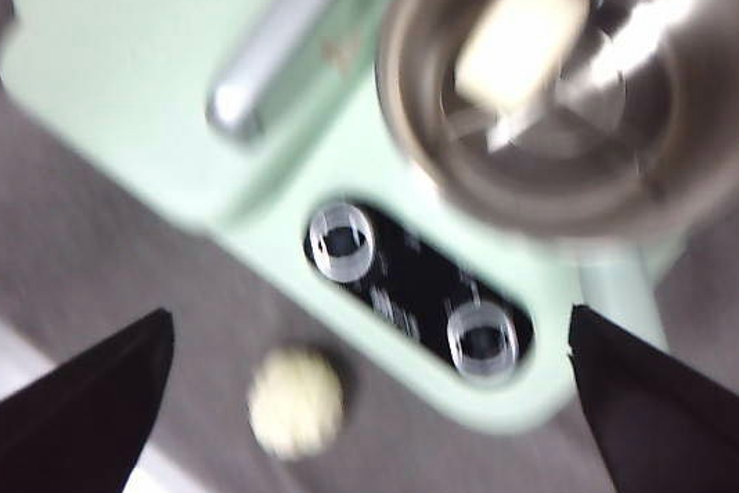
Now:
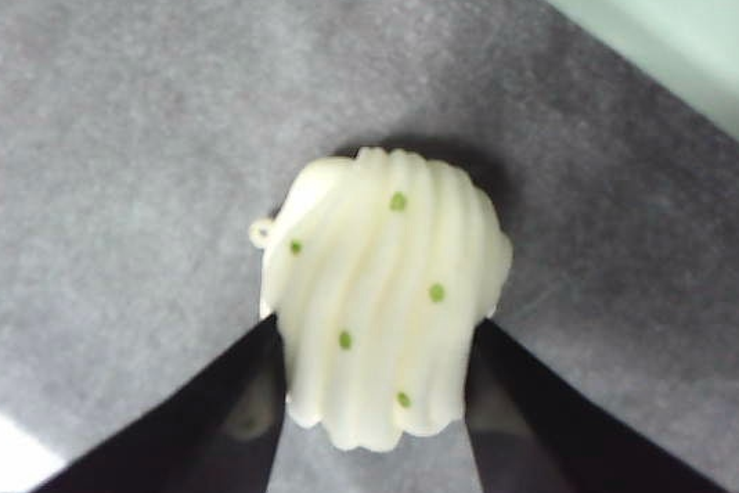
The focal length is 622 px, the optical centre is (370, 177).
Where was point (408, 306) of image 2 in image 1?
[301, 405]
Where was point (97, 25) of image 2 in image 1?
[209, 306]
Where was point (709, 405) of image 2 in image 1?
[418, 447]
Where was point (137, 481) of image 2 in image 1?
on the gripper
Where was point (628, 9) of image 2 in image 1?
[340, 329]
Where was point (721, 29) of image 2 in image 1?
[359, 335]
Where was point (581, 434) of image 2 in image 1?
on the gripper
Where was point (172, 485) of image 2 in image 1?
on the gripper
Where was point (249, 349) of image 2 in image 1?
on the gripper
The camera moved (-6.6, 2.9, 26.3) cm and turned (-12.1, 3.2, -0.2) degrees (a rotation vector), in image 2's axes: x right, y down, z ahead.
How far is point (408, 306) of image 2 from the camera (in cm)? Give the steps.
Match in image 1: (301, 405)
Lens distortion: small
Corrected for the turn = (301, 405) rotated by (12.1, -3.2, 0.2) degrees = (269, 266)
Parallax in x = 269 - 408 = -139 px
Pixels from centre = 269 - 370 = -101 px
Depth = (focal length * move right - pixels from centre * move ahead) / parallax = (622 * (-6.6) - (-101) * 26.3) / (-139) = (-4105.2 - (-2656.3)) / (-139) = -1448.9 / (-139) = 10.4 cm
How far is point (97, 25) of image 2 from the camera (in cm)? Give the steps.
Match in image 1: (209, 306)
Lens distortion: small
Corrected for the turn = (209, 306) rotated by (12.1, -3.2, 0.2) degrees = (175, 173)
Parallax in y = 173 - 25 = 148 px
Pixels from centre = 173 - 177 = -4 px
Depth = (focal length * move down - pixels from centre * move ahead) / parallax = (622 * 2.9 - (-4) * 26.3) / 148 = (1803.8 - (-105.2)) / 148 = 1909 / 148 = 12.9 cm
